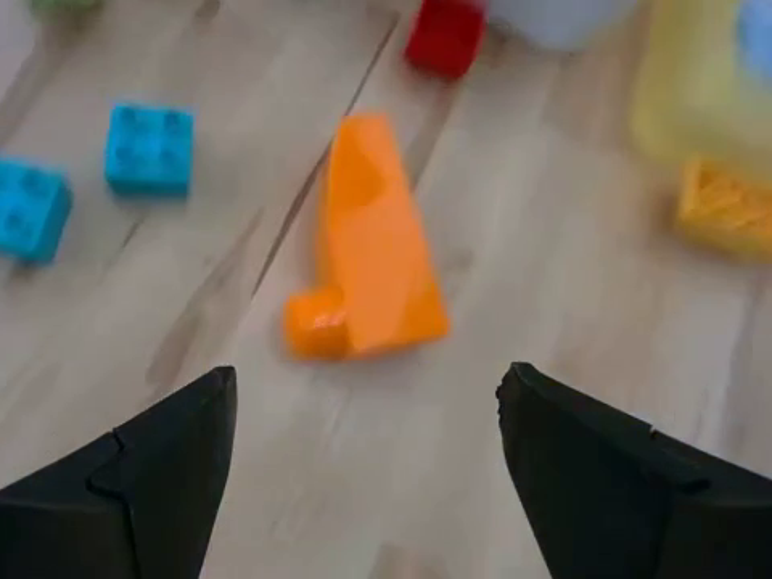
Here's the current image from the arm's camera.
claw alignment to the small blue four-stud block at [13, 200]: left: 121 mm and up: 23 mm
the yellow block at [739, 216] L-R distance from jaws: right: 194 mm
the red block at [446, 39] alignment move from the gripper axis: right: 49 mm and up: 85 mm
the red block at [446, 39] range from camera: 243 mm
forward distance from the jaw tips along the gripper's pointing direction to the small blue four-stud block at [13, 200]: 91 mm
